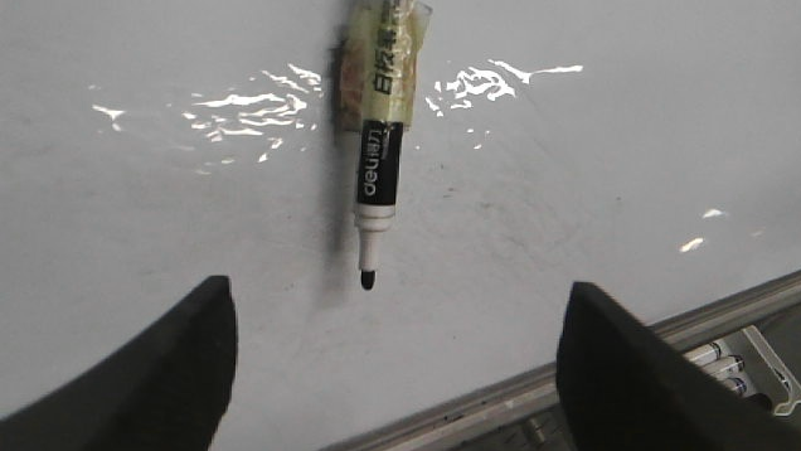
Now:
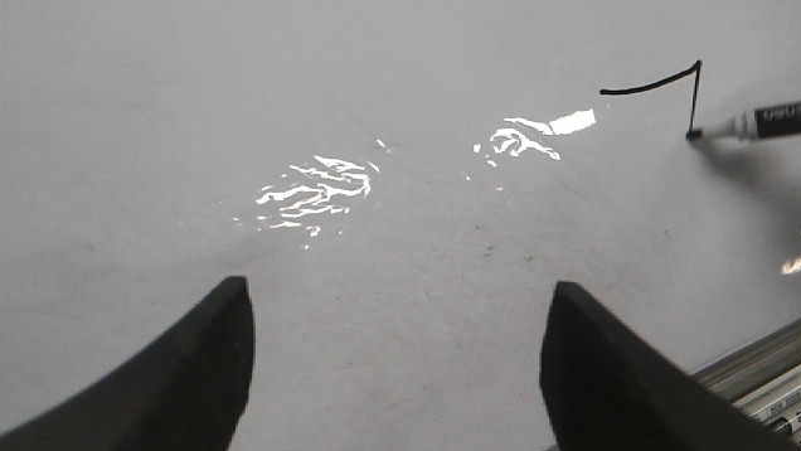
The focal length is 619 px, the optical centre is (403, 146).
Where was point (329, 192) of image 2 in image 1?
[297, 104]
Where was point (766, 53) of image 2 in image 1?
[743, 40]
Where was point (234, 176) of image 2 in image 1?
[197, 70]
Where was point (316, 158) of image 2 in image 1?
[290, 66]
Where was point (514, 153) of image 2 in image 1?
[491, 96]
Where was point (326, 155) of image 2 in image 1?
[300, 65]
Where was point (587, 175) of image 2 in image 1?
[556, 132]
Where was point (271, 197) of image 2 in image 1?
[235, 99]
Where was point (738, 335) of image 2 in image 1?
[663, 307]
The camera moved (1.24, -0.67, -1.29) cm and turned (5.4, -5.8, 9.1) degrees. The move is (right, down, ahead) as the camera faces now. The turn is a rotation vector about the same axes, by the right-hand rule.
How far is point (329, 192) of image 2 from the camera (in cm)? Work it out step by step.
Match in image 1: (297, 104)
Lens distortion: small
With the camera's turn undone = (297, 104) rotated by (-5.4, 5.8, -9.1) degrees = (360, 175)
Shift in x = 360 − 329 = 31 px
Pixels from centre = 360 − 403 = -43 px
Depth = (focal length × move right − pixels from centre × move ahead) / shift = (619 × 1.24 − (-43) × (-1.29)) / 31 = (767.56 − 55.47) / 31 = 712.09 / 31 = 23.0 cm
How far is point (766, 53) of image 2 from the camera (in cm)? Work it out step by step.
Match in image 1: (743, 40)
Lens distortion: small
With the camera's turn undone = (743, 40) rotated by (-5.4, 5.8, -9.1) degrees = (805, 35)
Shift in x = 805 − 766 = 39 px
Pixels from centre = 805 − 403 = 402 px
Depth = (focal length × move right − pixels from centre × move ahead) / shift = (619 × 1.24 − 402 × (-1.29)) / 39 = (767.56 − (-518.58)) / 39 = 1286.14 / 39 = 33.0 cm
